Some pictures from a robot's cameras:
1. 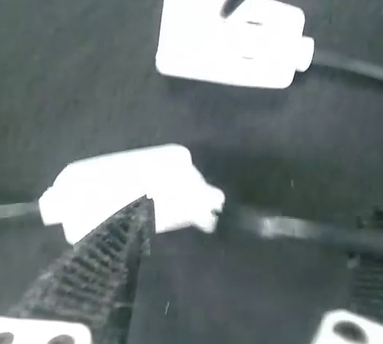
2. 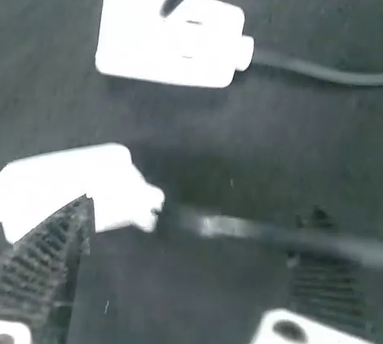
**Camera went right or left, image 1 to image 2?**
right

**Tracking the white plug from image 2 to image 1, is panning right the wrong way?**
no

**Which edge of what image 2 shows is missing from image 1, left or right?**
right

